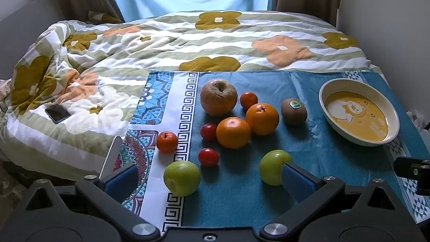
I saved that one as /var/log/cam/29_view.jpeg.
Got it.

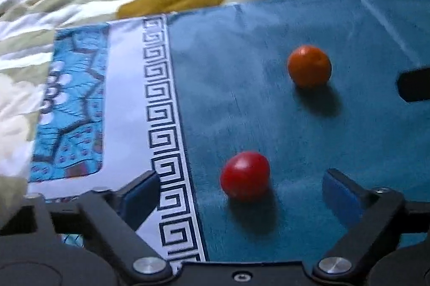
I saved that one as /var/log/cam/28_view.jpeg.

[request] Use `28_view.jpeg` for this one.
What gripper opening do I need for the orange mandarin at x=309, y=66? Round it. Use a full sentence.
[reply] Edge to edge, the orange mandarin at x=309, y=66 spans 4 cm.
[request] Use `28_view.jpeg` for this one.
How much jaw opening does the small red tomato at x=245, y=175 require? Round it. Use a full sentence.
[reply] Measured across, the small red tomato at x=245, y=175 comes to 3 cm.
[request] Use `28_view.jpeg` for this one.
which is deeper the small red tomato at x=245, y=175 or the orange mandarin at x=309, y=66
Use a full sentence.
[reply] Of the small red tomato at x=245, y=175 and the orange mandarin at x=309, y=66, the more remote from the camera is the orange mandarin.
